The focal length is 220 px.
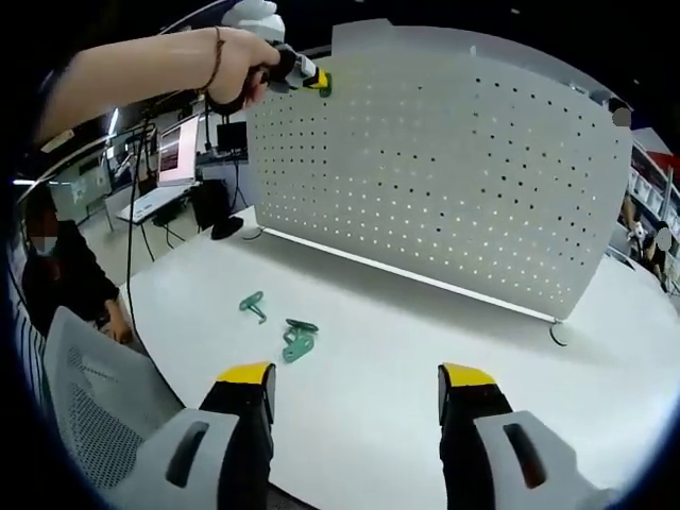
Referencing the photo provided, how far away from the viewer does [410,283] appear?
377 mm

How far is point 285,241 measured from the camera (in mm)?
484

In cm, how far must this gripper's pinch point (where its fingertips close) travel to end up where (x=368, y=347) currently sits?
15.1

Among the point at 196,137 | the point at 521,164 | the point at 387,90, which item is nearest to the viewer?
the point at 521,164

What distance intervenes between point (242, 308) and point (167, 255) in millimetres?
348

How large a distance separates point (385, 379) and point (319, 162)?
34.9 cm

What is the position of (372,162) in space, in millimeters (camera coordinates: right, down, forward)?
(29, -152, 320)

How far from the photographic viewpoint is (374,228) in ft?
1.244

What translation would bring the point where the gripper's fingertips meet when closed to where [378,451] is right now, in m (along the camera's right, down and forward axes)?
(0.013, 0.128, 0.030)

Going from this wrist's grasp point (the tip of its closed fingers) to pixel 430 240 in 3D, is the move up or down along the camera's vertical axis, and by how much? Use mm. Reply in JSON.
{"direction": "up", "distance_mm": 88}

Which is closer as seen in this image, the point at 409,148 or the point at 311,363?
the point at 311,363

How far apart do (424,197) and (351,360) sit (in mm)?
246

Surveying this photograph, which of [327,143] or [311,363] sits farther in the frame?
[327,143]

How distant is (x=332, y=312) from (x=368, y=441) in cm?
18.6

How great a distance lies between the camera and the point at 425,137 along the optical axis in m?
0.264

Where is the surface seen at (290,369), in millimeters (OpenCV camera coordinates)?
(-74, 128, 237)

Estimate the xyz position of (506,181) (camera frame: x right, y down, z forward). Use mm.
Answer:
(205, -107, 237)

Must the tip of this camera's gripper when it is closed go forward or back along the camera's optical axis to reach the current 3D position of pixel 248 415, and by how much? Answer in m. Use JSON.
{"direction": "back", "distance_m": 0.068}

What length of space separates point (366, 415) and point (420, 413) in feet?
0.190

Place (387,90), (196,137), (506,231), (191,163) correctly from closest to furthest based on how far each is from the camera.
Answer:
(387,90)
(506,231)
(196,137)
(191,163)

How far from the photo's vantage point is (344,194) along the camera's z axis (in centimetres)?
37.3

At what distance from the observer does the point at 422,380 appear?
22.6 centimetres

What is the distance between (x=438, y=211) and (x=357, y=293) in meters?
0.177

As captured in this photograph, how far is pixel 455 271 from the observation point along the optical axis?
0.342 metres

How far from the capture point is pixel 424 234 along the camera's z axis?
0.339m

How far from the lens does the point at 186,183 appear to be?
57.0 centimetres

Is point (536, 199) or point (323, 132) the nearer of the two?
point (536, 199)
